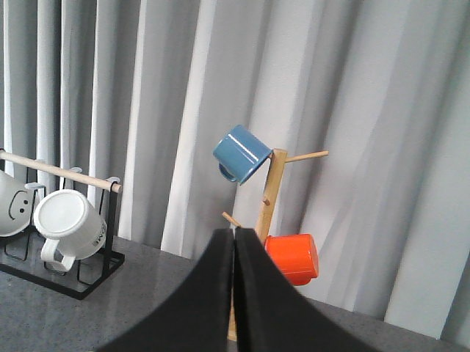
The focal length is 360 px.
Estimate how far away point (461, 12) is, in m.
0.54
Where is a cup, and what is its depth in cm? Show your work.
Location: (240, 153)
Opposite edges: (220, 140), (256, 169)
Apparent span = √((256 − 220)² + (169 − 140)²) = 46 px
Actual span ≈ 7.1 cm
Depth = focal length × actual span ÷ apparent span = 360 × 7.1 ÷ 46 = 55.6 cm
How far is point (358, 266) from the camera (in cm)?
65.6
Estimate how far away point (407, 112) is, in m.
0.58
